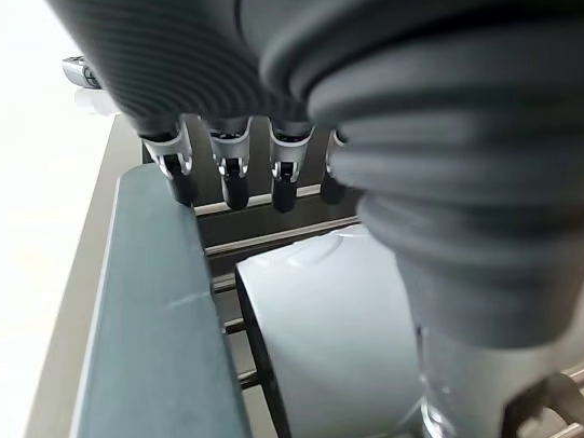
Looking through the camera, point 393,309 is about 83 mm away.
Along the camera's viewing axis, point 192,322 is 79 mm out.
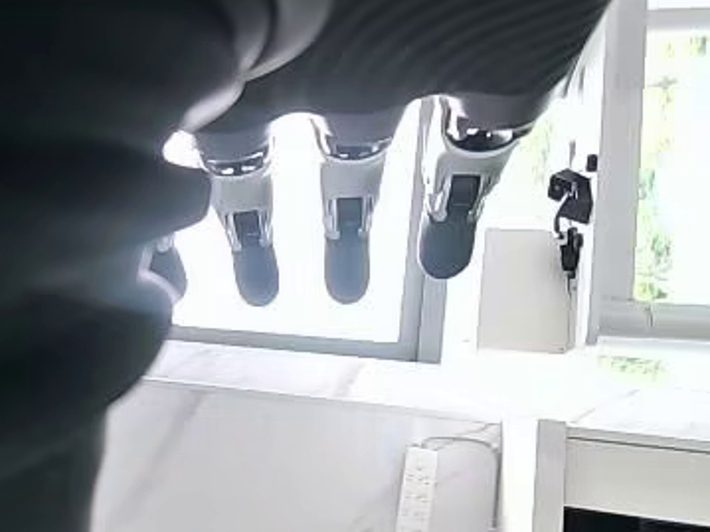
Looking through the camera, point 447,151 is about 143 mm away.
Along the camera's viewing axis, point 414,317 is 1351 mm out.
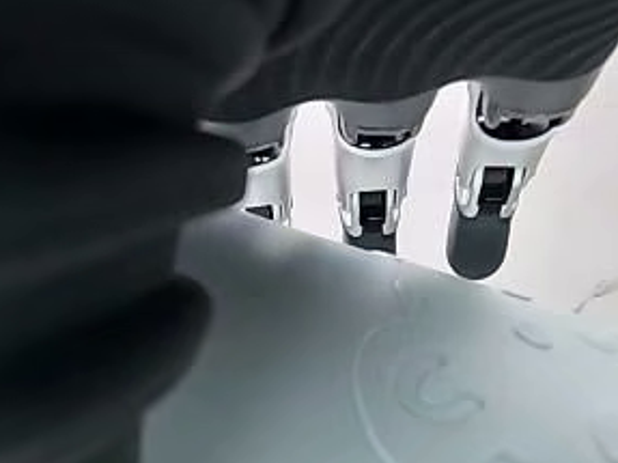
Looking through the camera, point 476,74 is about 106 mm away.
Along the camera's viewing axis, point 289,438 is 94 mm out.
